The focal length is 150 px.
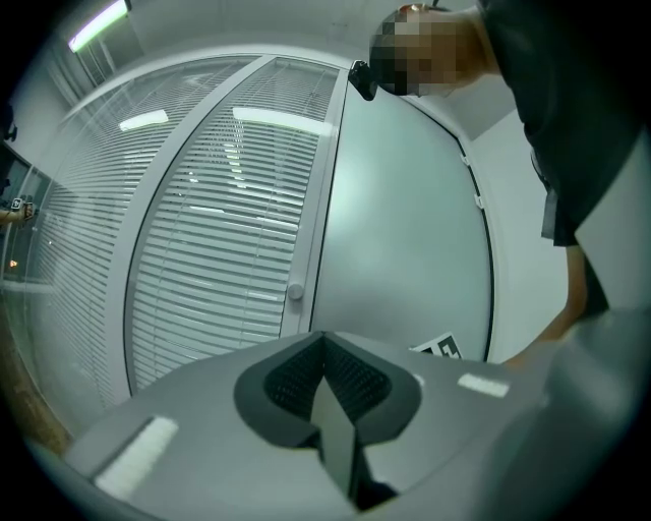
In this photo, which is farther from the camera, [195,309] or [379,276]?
[379,276]

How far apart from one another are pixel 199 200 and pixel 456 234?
78.4cm

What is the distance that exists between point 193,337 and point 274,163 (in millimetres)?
422

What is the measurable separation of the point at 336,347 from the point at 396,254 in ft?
1.130

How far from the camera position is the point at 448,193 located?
0.493 m

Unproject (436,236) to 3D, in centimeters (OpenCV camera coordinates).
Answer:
(35.9, -7.3, 43.1)

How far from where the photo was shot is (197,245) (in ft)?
0.845

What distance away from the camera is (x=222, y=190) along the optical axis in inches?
11.21

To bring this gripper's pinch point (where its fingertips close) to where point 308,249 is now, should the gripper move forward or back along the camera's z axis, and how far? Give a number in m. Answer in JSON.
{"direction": "forward", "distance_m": 0.203}

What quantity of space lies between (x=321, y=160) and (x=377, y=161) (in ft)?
0.620

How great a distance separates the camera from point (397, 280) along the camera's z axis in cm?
36.8

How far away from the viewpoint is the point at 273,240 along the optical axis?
0.982ft

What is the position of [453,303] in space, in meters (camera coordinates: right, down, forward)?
(0.421, 0.148, 0.412)

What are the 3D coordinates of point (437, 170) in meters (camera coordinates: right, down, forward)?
(0.468, -0.371, 0.505)

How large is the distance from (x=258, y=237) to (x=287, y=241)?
58 millimetres

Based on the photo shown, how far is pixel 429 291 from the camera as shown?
1.284ft

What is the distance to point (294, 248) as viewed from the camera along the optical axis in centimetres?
30.6

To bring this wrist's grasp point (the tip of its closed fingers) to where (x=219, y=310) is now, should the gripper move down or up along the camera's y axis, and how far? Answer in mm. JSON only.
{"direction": "down", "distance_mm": 47}

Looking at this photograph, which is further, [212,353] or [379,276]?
[379,276]

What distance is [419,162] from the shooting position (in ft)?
1.566

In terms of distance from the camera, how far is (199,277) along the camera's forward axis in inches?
9.89

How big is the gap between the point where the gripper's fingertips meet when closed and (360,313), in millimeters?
243

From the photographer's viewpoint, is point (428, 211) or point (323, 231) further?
point (428, 211)

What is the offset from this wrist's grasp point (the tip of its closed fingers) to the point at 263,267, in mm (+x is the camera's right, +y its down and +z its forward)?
(-129, -38, 177)

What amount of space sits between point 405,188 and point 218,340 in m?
0.624
